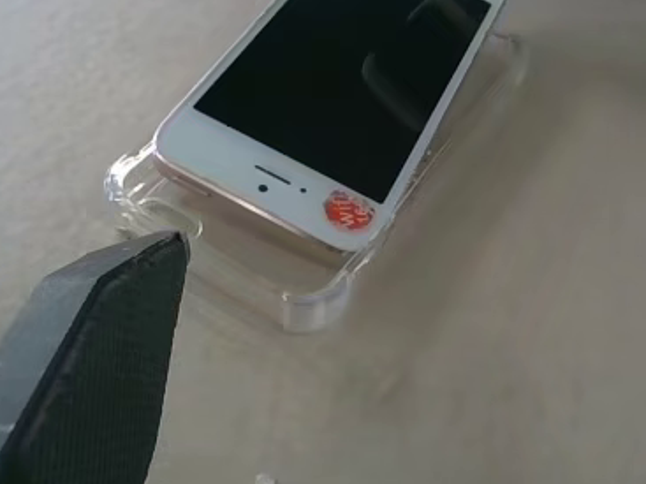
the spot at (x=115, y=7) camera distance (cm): 20.4
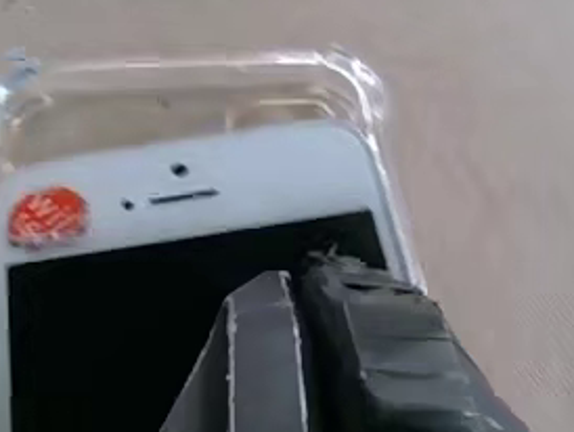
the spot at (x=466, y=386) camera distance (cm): 6.7
